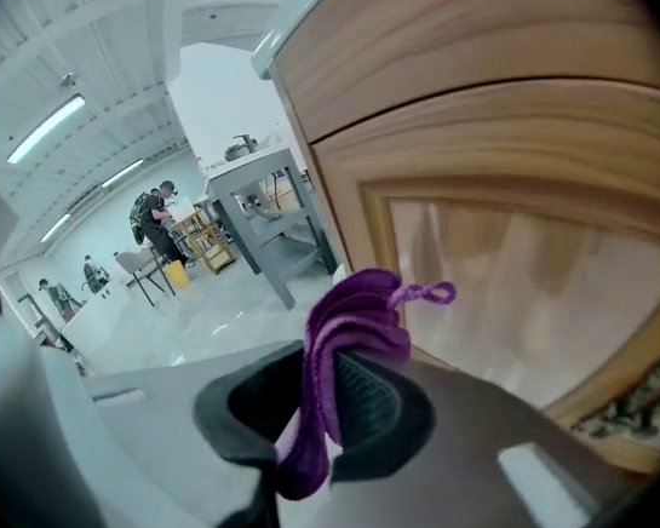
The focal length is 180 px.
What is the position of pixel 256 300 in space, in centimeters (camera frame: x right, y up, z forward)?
(-51.5, -26.5, 122.1)

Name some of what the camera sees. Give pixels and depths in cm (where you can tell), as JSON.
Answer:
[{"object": "purple cloth", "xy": [348, 316], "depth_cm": 10.4}, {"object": "recessed door panel", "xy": [511, 268]}, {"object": "wooden sink cabinet", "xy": [475, 75]}]

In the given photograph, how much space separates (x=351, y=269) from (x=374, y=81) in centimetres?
17.7

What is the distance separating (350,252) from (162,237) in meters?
3.26

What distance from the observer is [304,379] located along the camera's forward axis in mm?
100

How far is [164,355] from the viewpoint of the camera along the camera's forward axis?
1.03 m

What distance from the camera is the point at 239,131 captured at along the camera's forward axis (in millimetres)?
2361

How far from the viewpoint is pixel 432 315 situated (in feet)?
0.54

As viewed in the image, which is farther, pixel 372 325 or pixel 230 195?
pixel 230 195

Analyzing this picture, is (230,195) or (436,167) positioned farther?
(230,195)

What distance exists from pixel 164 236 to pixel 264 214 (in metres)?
2.36

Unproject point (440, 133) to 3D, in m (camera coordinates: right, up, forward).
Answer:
(0.054, 0.061, 0.069)

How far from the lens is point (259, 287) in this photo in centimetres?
134.2

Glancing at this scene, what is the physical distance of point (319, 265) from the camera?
1.25 meters

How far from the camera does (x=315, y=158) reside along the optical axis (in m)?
0.14

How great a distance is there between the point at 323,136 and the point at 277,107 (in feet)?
13.11

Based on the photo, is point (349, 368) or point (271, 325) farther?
point (271, 325)

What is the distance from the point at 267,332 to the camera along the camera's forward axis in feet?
3.13
